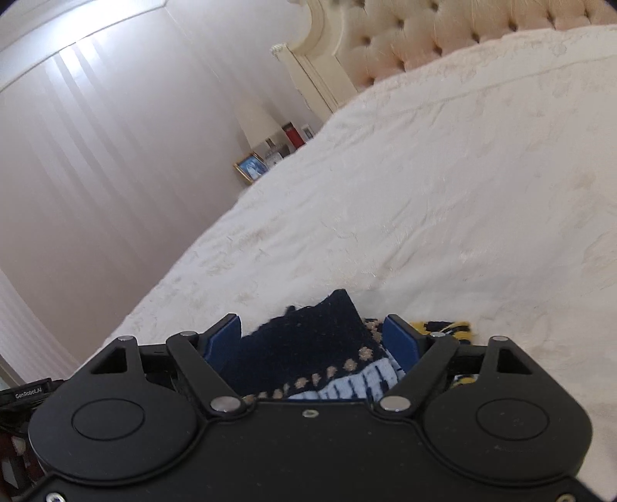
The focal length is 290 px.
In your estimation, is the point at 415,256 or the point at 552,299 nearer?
the point at 552,299

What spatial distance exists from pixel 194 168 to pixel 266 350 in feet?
4.539

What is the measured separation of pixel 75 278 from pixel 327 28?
154.3 cm

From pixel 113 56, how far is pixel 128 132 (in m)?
0.537

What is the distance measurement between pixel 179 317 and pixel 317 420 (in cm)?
46.1

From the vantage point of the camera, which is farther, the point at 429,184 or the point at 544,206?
the point at 429,184

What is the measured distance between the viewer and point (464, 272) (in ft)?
0.673

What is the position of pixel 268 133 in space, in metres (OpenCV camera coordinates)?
(-0.227, -0.647, 1.409)

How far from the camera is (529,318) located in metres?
0.143

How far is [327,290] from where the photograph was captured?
0.943 feet

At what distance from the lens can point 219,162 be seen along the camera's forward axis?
146.8 cm

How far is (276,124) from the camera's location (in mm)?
1398

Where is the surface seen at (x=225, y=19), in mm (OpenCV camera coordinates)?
(-480, -1304, 1126)

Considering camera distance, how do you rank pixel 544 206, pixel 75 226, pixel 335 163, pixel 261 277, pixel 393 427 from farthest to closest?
pixel 75 226 → pixel 335 163 → pixel 261 277 → pixel 544 206 → pixel 393 427

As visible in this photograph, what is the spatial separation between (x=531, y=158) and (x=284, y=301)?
1.103 feet

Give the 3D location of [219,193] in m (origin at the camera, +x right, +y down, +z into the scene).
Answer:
(-0.497, -0.335, 1.472)

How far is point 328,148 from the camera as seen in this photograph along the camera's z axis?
0.737 metres

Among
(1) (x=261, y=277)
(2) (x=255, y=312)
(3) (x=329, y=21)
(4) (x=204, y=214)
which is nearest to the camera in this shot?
(2) (x=255, y=312)

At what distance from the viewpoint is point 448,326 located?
6.95 inches

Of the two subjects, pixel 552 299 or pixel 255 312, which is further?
pixel 255 312

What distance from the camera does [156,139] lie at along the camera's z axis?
123.8 cm

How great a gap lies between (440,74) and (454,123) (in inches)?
9.88

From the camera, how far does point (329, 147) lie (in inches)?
29.08
